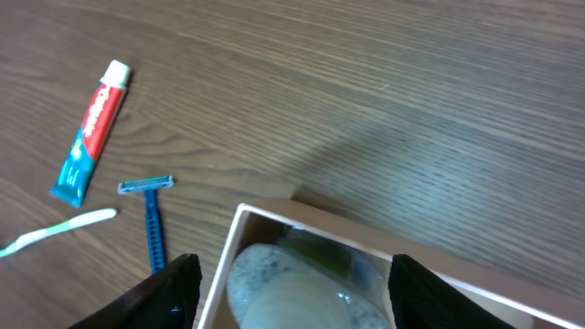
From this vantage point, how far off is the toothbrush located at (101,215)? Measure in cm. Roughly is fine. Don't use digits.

Twenty-eight centimetres.

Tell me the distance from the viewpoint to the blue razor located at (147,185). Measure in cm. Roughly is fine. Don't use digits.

Twenty-seven centimetres.

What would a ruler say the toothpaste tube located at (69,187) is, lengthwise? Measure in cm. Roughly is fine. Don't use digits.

Fifteen centimetres.

